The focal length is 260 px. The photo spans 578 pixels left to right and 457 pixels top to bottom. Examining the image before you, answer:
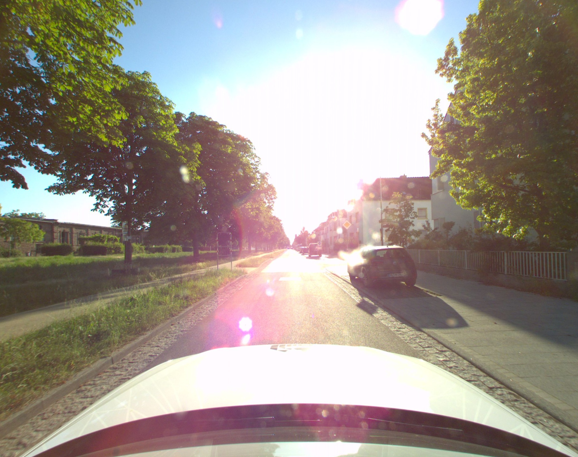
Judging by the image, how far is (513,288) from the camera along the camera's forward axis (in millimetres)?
7766

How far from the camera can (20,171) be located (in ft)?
24.7

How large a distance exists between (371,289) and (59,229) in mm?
65239

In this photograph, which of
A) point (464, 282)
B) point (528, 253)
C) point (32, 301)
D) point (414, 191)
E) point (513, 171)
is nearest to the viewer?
point (32, 301)

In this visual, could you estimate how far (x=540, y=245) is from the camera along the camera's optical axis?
867cm

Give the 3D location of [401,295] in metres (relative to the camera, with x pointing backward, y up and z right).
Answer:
(-7.55, -1.93, 3.28)

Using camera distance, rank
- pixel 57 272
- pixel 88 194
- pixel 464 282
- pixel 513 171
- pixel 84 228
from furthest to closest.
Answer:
pixel 84 228, pixel 88 194, pixel 57 272, pixel 464 282, pixel 513 171

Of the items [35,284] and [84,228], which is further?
[84,228]

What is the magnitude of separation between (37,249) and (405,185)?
6471cm

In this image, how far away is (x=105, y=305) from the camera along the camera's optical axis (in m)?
5.31

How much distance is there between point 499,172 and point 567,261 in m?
2.69

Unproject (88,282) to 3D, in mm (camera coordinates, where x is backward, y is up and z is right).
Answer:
(-8831, -1823, -6842)

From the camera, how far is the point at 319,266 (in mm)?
21015

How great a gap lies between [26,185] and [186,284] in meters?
5.19

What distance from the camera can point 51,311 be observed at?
5.09 metres

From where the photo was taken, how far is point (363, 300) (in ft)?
23.5

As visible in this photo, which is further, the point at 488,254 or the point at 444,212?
the point at 444,212

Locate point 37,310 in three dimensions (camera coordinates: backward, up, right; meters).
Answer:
(-5.60, -1.76, -5.47)

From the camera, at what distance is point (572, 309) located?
541cm

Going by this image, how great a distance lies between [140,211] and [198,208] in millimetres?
9627

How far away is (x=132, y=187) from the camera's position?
13619 millimetres

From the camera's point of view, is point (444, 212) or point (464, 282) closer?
point (464, 282)

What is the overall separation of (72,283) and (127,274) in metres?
3.27
